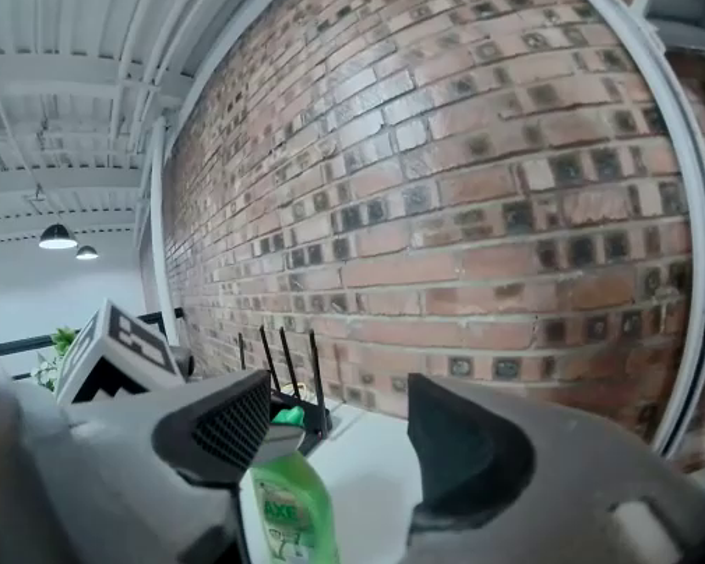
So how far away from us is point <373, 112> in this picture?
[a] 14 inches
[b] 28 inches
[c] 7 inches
a
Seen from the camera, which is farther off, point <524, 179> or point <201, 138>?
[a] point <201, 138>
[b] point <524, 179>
a
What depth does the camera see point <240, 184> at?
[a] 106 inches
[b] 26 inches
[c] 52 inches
b
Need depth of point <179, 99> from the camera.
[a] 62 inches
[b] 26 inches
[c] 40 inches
c
